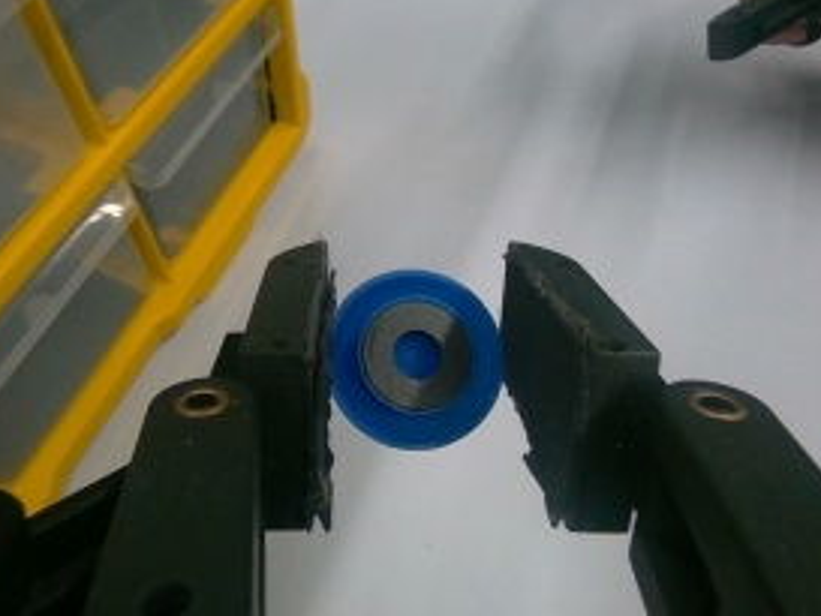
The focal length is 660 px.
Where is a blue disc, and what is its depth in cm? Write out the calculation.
Location: (416, 362)
Endpoints: (416, 271), (416, 449)
Span in the image = 449 - 271 = 178 px
True span ≈ 2.4 cm
Distance = focal length · true span / span in the image = 660 · 2.4 / 178 = 8.9 cm
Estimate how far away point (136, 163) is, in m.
0.259
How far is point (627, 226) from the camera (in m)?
0.368
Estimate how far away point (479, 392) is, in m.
0.087
